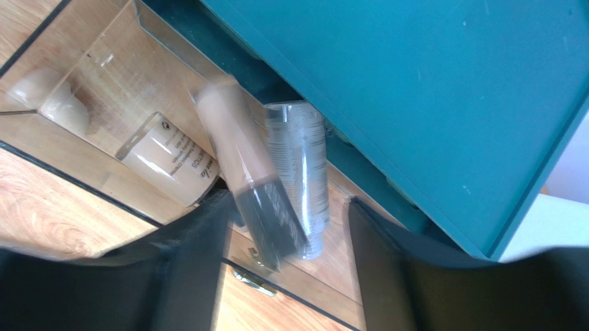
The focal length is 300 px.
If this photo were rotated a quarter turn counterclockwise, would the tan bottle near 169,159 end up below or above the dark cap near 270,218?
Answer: below
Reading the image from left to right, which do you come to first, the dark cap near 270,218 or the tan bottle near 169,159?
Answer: the tan bottle
